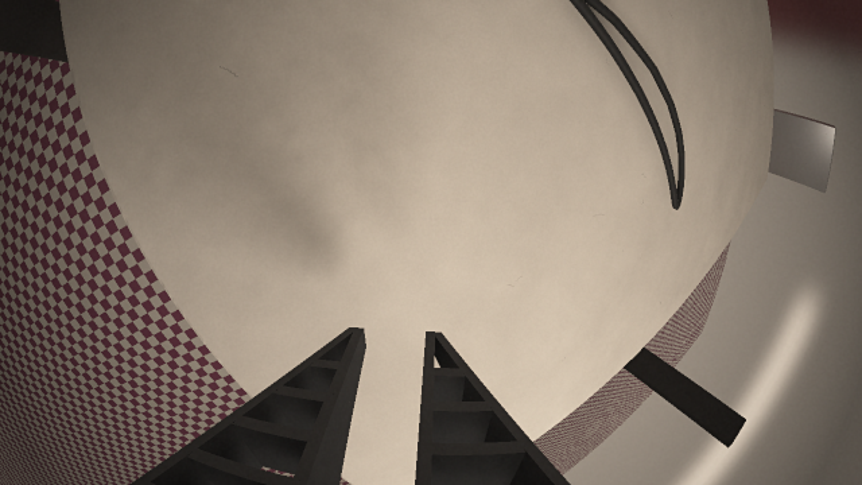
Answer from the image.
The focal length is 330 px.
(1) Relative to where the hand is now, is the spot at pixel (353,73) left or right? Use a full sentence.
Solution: With respect to the fingers, the spot at pixel (353,73) is located on the left.
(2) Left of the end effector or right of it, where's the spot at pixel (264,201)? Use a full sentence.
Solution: Compared with the jaws, the spot at pixel (264,201) is off to the left.
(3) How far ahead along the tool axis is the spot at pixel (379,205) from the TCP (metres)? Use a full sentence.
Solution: The approach-axis offset between the TCP and the spot at pixel (379,205) is 0.020 m.
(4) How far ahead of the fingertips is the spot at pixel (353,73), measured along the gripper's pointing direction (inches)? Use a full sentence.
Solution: To be level with the spot at pixel (353,73), the gripper must still advance 0.7 in.
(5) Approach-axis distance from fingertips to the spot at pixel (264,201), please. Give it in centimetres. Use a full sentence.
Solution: Ignoring sideways offset, the spot at pixel (264,201) is ahead of the fingertips along the tool axis by 0.6 cm.
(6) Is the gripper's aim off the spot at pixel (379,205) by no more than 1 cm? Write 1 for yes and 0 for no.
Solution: 0
